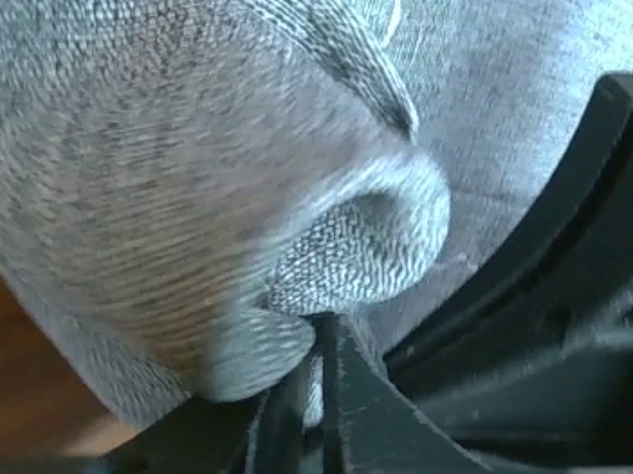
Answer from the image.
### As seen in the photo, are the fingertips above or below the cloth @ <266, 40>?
below

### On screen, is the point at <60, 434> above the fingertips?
no

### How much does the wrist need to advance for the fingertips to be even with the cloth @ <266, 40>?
0.3 in

